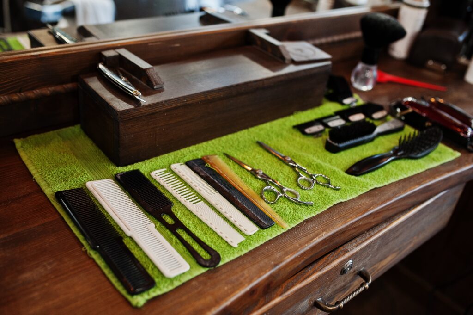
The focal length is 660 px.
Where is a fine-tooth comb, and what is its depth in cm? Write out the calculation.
Position in the image: (105, 240)
Edges: (65, 191), (145, 290)
Apparent span = sqrt((145 - 65)^2 + (290 - 191)^2) = 127 px
Real span: about 16.1 cm
Depth = focal length * real span / apparent span = 660 * 16.1 / 127 = 83.7 cm
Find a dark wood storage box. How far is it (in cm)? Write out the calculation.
Position in the image: (196, 101)
Edges: (82, 126), (329, 73)
Apparent span = sqrt((329 - 82)^2 + (126 - 73)^2) = 253 px
Real span: about 39.5 cm
Depth = focal length * real span / apparent span = 660 * 39.5 / 253 = 103.0 cm
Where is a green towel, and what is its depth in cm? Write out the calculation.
Position in the image: (309, 151)
Edges: (44, 191), (458, 155)
Apparent span = sqrt((458 - 44)^2 + (191 - 155)^2) = 416 px
Real span: about 62.9 cm
Depth = focal length * real span / apparent span = 660 * 62.9 / 416 = 99.8 cm
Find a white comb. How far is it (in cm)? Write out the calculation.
Position in the image: (137, 227)
Edges: (95, 180), (180, 273)
Apparent span = sqrt((180 - 95)^2 + (273 - 180)^2) = 126 px
Real span: about 16.4 cm
Depth = focal length * real span / apparent span = 660 * 16.4 / 126 = 85.9 cm
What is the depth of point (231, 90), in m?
1.047
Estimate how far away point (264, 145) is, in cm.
107.7
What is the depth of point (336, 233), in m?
0.919
